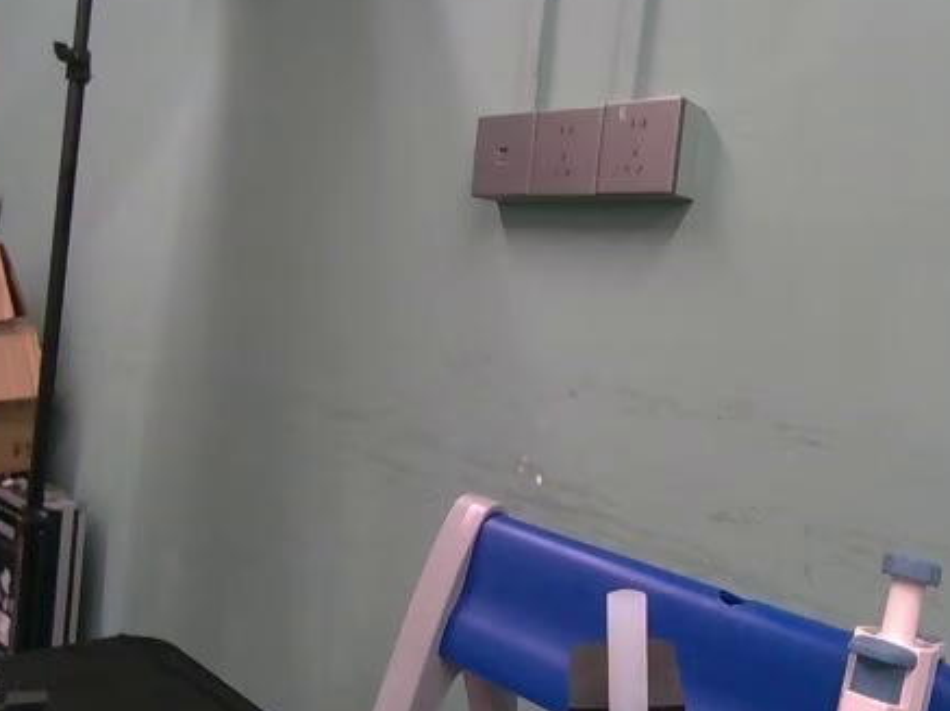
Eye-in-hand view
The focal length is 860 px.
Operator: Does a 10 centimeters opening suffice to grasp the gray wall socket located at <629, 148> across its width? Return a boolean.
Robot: True
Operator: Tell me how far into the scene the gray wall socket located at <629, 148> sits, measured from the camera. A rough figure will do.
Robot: The distance between the lens and the gray wall socket located at <629, 148> is 79 centimeters.
